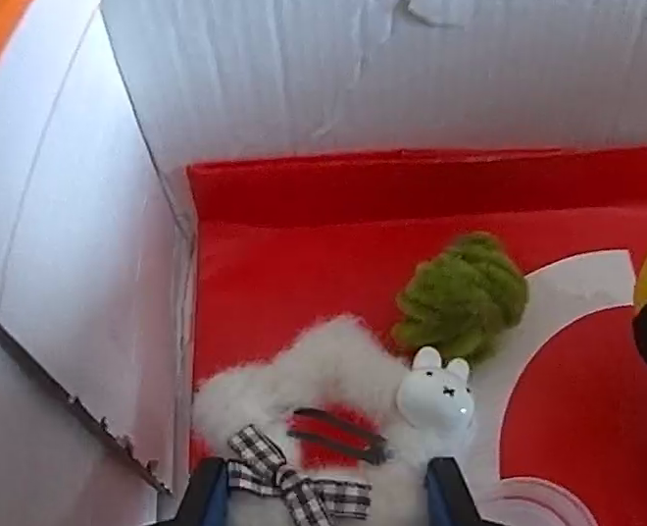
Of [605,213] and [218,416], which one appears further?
[605,213]

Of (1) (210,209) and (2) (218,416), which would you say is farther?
(1) (210,209)

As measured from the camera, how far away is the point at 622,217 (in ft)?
0.570

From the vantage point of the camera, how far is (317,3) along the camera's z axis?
0.126 metres

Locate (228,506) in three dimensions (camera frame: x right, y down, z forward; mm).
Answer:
(-18, 45, 104)

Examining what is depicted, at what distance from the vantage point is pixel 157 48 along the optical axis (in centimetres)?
13.3

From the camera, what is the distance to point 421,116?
5.99 inches

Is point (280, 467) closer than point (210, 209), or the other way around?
point (280, 467)

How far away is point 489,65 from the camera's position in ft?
0.457

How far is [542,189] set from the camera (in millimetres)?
170

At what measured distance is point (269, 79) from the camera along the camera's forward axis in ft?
0.466

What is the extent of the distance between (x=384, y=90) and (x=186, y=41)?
0.049 metres

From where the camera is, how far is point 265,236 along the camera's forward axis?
0.179m

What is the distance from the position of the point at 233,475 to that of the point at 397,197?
0.310 ft

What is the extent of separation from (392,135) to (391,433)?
0.080 m

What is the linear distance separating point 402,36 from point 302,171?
0.047 metres

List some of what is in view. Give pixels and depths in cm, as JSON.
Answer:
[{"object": "green woolly ball", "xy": [458, 299], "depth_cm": 14.8}, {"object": "white fluffy hair clip", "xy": [316, 476], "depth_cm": 10.8}]

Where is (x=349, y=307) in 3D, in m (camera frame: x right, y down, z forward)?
(0.007, 0.012, 0.166)
